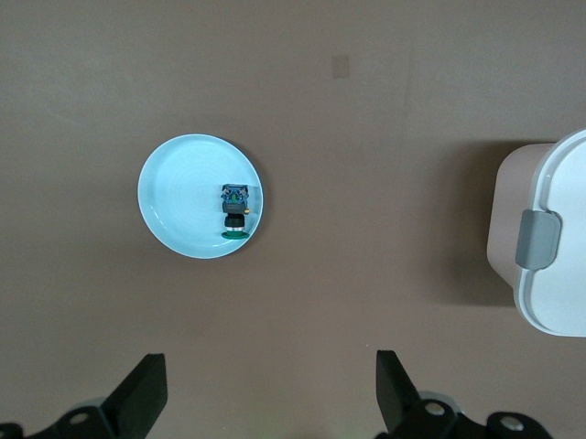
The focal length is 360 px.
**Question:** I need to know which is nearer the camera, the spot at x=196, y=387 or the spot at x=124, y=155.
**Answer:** spot at x=124, y=155

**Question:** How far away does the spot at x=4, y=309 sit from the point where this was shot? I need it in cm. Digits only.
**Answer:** 59.6

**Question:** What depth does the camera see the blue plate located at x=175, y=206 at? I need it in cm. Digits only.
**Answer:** 53.5

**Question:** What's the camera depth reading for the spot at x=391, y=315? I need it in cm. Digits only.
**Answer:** 57.2

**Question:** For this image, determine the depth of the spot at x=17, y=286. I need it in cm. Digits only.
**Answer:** 58.5

